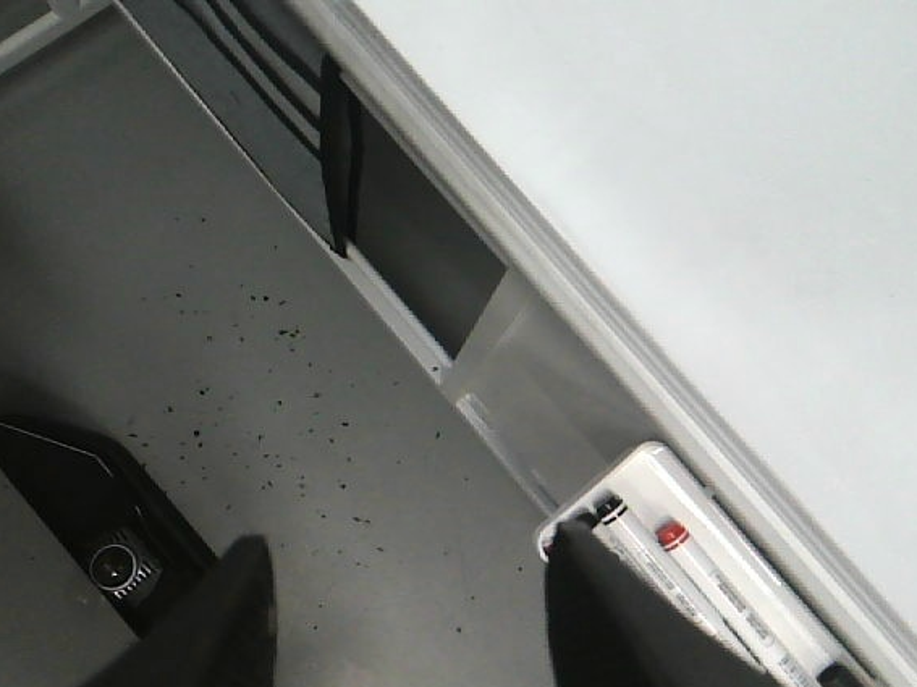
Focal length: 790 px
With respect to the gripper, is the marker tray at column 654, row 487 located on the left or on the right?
right
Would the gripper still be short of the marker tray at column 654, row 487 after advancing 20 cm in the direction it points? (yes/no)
yes
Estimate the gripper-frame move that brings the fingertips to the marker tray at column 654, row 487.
right 12.5 cm / down 12.7 cm / forward 25.8 cm
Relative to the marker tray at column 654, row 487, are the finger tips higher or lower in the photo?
lower
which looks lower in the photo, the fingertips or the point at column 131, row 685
the point at column 131, row 685
